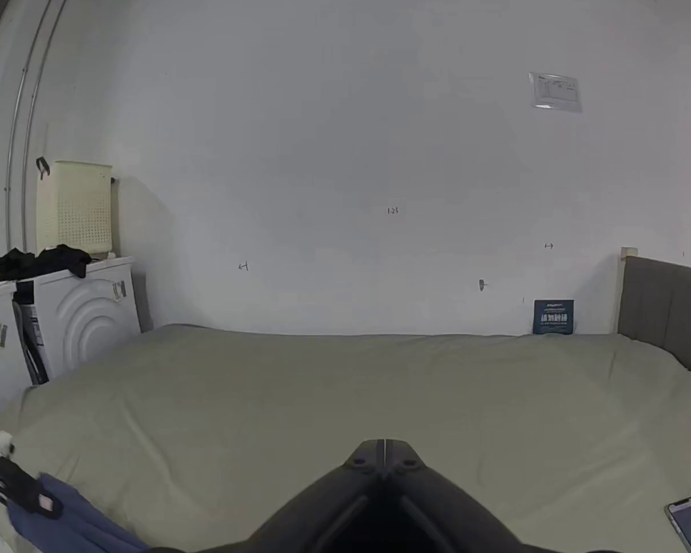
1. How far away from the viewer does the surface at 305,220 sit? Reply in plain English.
The z-distance from the camera to the surface at 305,220 is 127 cm.
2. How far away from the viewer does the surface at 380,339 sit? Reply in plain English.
The z-distance from the camera to the surface at 380,339 is 111 cm.
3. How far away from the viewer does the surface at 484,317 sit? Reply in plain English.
The z-distance from the camera to the surface at 484,317 is 115 cm.
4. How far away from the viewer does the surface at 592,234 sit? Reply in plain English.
The z-distance from the camera to the surface at 592,234 is 101 cm.
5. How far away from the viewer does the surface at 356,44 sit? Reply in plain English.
The z-distance from the camera to the surface at 356,44 is 112 cm.
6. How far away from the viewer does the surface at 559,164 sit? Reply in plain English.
The z-distance from the camera to the surface at 559,164 is 101 cm.
